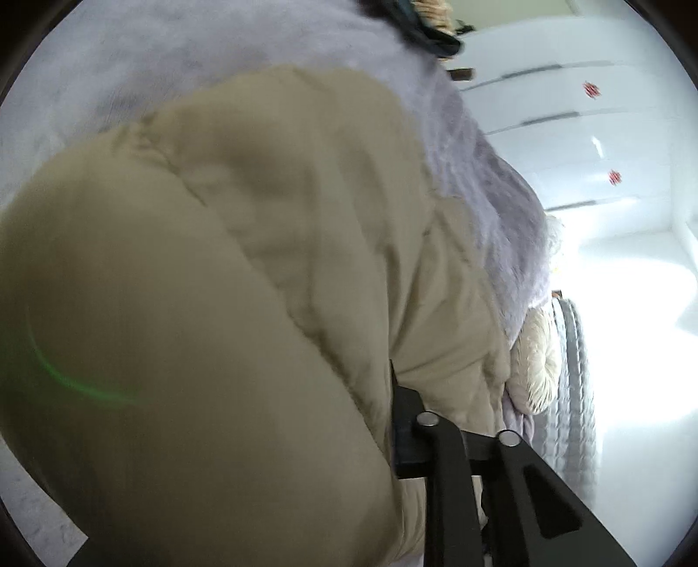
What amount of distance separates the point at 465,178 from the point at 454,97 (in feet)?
0.741

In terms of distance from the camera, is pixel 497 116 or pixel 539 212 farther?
pixel 497 116

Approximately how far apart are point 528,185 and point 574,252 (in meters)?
1.472

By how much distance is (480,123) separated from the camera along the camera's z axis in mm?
1487

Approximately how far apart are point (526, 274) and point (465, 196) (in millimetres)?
332

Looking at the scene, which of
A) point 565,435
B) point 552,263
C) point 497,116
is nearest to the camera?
point 565,435

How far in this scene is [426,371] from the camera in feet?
0.531

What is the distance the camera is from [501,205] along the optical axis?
59.8 centimetres

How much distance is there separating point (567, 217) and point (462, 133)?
1879 mm

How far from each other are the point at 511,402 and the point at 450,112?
85.0 cm

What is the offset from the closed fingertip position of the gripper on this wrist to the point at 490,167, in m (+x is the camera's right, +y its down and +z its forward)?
(0.377, -0.388, 0.467)

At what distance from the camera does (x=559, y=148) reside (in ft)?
4.274

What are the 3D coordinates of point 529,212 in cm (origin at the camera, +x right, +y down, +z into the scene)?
(50.0, -24.1, 61.1)

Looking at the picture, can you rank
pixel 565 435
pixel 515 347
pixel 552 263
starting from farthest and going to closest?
1. pixel 552 263
2. pixel 565 435
3. pixel 515 347

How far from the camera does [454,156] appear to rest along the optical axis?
0.498 m

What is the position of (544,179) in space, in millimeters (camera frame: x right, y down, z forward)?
(1492, -914, 1548)

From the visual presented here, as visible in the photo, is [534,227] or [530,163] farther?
[530,163]

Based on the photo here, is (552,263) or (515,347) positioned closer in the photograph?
(515,347)

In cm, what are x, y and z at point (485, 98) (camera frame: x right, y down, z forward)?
(93.6, -138.9, 132.4)

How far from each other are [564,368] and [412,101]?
137.6cm

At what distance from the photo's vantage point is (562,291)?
5.272 ft

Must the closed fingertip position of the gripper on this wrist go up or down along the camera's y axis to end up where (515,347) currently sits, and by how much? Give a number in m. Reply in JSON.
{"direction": "down", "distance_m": 0.118}

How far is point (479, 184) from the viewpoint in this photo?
0.561m

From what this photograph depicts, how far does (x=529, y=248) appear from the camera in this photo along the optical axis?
61.8 centimetres

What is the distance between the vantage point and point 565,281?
161.4cm

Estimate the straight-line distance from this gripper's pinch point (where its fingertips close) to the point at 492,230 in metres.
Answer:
0.540
